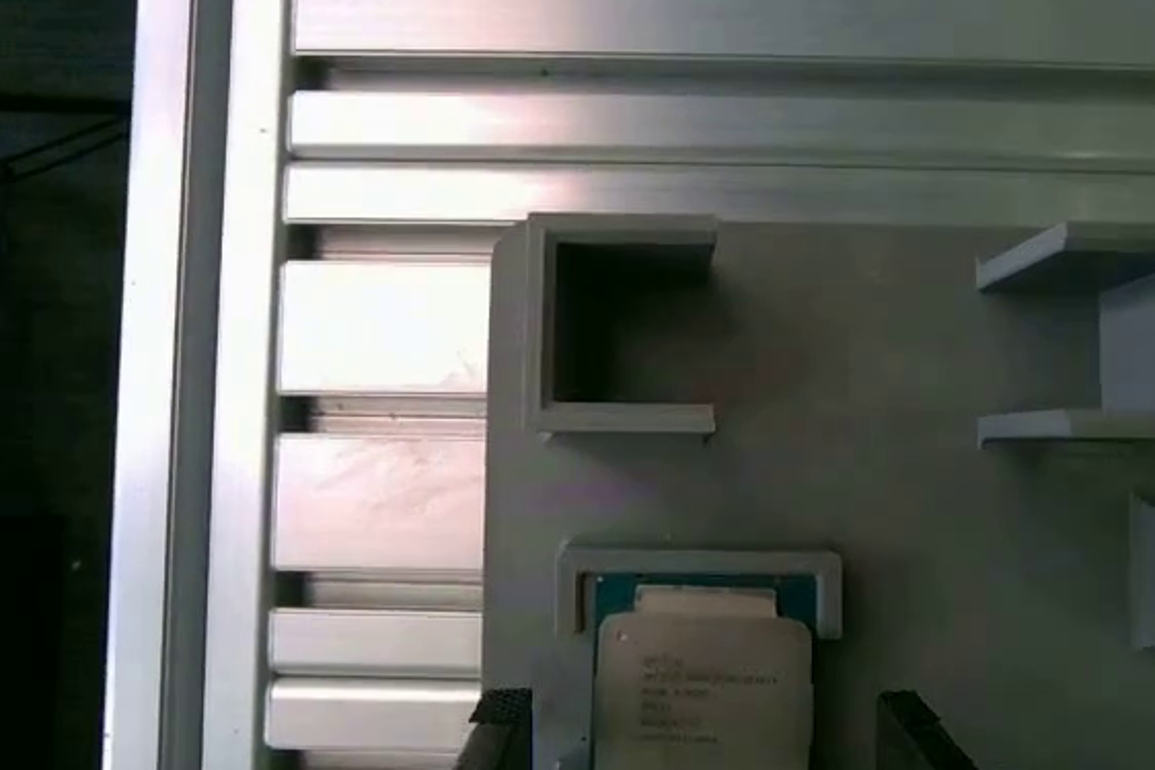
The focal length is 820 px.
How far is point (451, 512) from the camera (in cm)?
18.5
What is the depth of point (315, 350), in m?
0.187
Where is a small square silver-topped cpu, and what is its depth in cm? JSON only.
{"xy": [701, 697], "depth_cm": 16.0}
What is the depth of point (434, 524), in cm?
18.5
